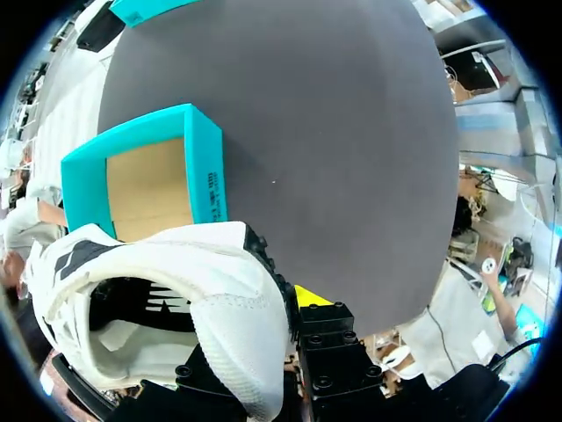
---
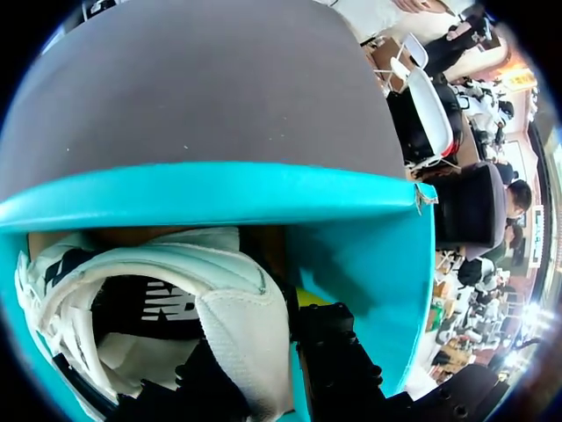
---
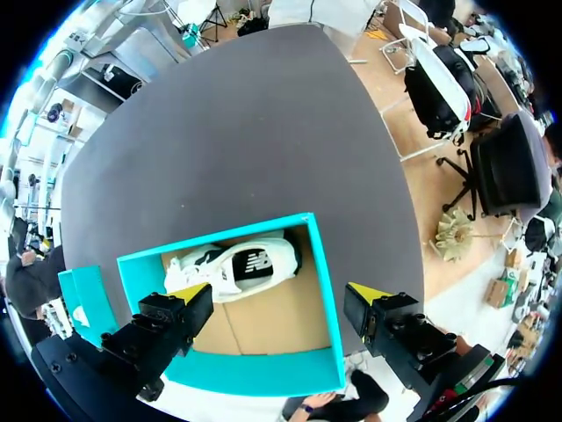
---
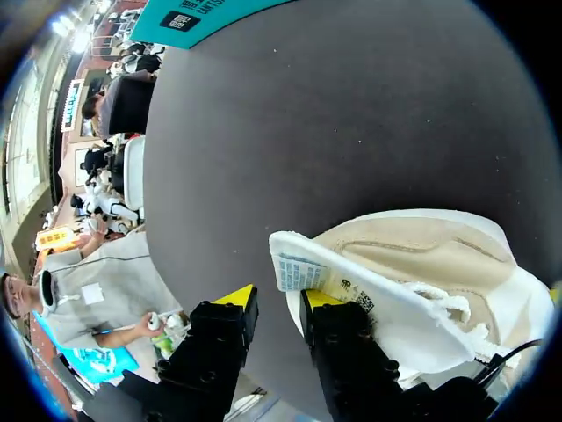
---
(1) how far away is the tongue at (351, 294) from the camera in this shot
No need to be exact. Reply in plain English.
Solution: 9 cm or so.
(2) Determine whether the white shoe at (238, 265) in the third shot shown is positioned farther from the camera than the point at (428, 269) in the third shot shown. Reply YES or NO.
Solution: NO
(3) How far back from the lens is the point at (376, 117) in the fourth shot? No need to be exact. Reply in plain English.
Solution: Estimated at 10 cm.
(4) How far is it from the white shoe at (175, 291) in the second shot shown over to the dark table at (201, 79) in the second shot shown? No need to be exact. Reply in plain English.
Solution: The distance is about 21 cm.
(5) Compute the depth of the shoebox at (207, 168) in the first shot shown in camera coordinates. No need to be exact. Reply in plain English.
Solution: Somewhere near 22 cm.
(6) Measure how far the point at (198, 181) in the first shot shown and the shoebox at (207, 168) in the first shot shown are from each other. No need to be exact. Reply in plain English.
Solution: Best guess: 4 cm.
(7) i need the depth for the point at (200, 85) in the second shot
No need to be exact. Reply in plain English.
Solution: About 16 cm from the camera.
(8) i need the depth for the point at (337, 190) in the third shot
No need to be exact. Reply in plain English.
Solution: About 35 cm from the camera.
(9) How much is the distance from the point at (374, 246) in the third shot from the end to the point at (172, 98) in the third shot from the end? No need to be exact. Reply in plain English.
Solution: That's roughly 22 cm.
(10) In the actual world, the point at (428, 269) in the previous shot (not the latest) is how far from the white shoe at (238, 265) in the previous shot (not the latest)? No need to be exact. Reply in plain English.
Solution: Close to 131 cm.
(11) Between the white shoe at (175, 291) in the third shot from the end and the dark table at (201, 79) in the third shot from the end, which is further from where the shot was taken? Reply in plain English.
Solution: It's the dark table.
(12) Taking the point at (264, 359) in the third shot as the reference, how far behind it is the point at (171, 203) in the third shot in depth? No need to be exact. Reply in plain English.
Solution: I'd say 7 cm.
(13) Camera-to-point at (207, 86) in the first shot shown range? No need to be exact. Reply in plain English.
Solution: It's 26 cm away.
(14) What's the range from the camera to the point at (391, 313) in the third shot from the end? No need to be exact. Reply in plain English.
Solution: It's roughly 6 cm from the lens.
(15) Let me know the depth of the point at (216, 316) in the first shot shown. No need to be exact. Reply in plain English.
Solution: About 5 cm from the camera.
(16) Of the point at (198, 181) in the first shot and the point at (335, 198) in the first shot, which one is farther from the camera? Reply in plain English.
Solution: My answer is the point at (335, 198) in the first shot.
